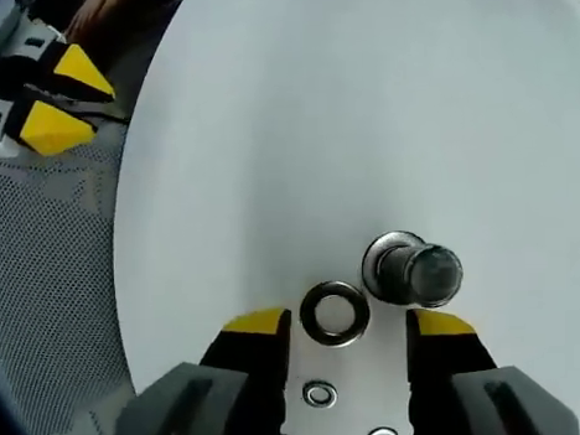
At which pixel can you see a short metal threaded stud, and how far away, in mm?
(412, 270), 63 mm

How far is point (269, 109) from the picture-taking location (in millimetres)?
159

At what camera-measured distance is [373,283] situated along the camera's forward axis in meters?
0.115

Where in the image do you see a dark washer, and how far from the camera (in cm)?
[335,314], 13.0 cm

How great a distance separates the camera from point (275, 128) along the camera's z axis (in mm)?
155

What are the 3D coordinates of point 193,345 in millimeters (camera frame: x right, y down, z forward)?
(-64, 81, 145)

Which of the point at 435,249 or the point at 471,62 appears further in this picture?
the point at 471,62

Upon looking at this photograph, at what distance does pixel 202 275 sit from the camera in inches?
5.93

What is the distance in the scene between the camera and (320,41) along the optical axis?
161 millimetres

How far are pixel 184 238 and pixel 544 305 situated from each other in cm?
23.4

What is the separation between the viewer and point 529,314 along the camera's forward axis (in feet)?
0.326

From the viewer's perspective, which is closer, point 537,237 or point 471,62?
point 537,237

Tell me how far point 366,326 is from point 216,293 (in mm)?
86

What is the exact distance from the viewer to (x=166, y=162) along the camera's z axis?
17.1 cm

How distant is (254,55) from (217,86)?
0.122 feet

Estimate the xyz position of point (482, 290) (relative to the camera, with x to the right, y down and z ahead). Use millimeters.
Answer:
(103, 44, 111)

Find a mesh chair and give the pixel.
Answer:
(37, 274)

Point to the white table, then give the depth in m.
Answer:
(421, 89), 0.138 m

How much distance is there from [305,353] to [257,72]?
185 millimetres

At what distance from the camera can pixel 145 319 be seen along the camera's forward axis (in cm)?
15.7

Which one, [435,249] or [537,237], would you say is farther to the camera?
[537,237]
